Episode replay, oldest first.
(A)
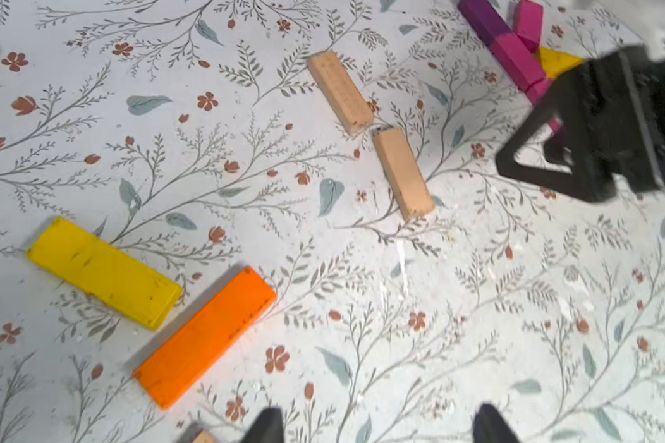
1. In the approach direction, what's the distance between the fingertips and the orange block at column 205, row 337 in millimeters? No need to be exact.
~135 millimetres
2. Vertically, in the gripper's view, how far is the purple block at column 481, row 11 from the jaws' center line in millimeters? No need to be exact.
36 millimetres up
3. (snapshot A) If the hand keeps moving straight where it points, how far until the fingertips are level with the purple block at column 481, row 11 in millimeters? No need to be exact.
~423 millimetres
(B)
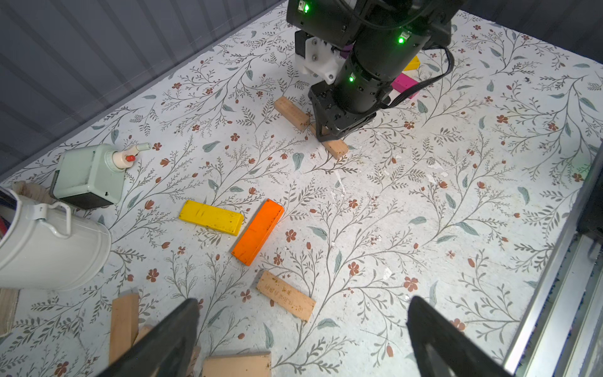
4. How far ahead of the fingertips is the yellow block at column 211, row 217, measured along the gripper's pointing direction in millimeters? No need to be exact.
~192 millimetres
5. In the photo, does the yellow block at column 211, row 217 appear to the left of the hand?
Yes
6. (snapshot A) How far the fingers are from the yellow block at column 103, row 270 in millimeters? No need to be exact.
~240 millimetres
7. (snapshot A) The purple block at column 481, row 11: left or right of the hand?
Right
